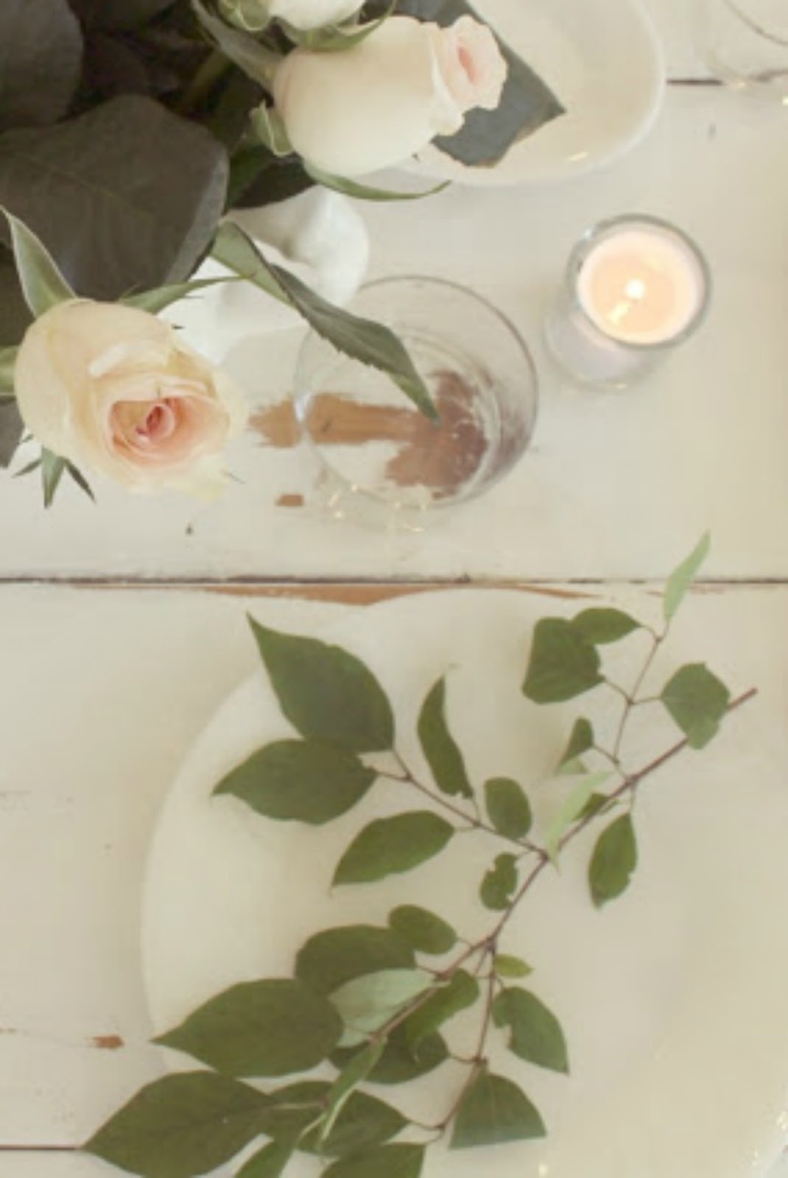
The picture puts the lit candle at x=627, y=300 at a depth of 869 millimetres.
Point x=483, y=902 lies at a distance from the small green leaflet at x=392, y=846 of about 38 millimetres.
The distance between the lens and the small green leaflet at x=392, y=846 is 797 millimetres.
The range from the camera to point x=85, y=892 is 820 millimetres.
Judging by eye, the green rose leaf at x=325, y=316 is 675 millimetres from the camera.
The direct distance between the green rose leaf at x=325, y=316 and the cream rose bud at x=125, y=398 works out to 123 millimetres.
The cream rose bud at x=125, y=398 is at a depth of 567 millimetres.
In the comparison between point x=483, y=902 and point x=484, y=57, the closer to the camera is point x=484, y=57.
